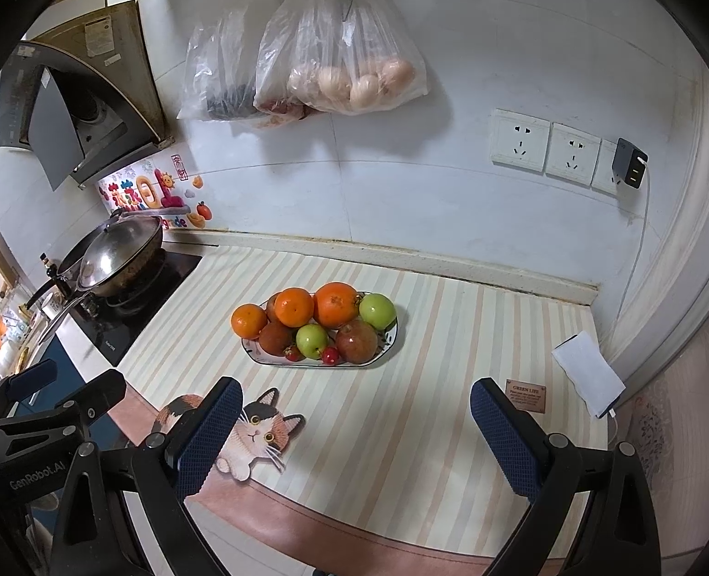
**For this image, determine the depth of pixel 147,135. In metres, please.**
0.447 m.

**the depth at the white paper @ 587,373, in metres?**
0.343 m.

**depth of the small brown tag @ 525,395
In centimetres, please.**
36.1 cm.

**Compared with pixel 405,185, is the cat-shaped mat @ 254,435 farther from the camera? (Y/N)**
N.

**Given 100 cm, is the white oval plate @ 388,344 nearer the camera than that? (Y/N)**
Y.

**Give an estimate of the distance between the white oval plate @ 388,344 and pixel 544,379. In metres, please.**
0.274 m.

